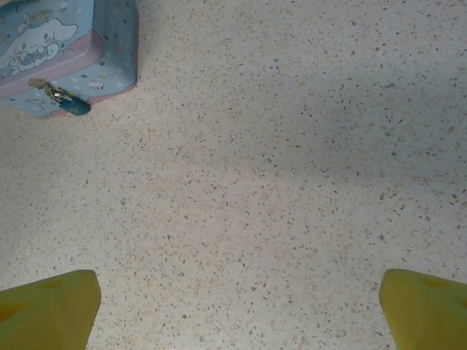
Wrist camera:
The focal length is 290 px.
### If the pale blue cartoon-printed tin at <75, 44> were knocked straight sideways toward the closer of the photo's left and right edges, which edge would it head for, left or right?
left

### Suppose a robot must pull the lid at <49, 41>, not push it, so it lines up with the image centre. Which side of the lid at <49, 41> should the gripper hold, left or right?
right

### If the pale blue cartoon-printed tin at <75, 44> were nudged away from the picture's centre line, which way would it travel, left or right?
left

